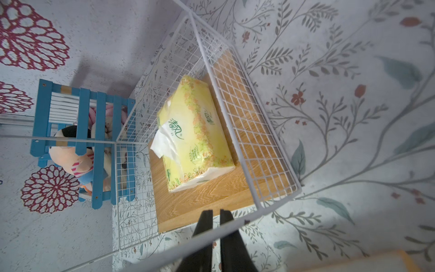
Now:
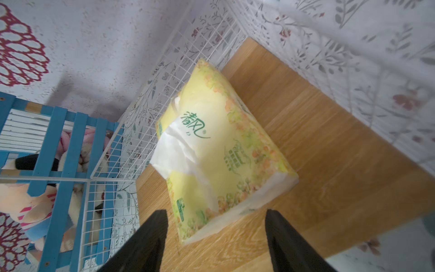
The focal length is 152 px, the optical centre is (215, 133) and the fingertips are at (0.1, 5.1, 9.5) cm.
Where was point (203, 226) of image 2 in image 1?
[178, 186]
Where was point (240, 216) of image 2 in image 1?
[201, 182]
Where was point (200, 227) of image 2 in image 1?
[177, 186]
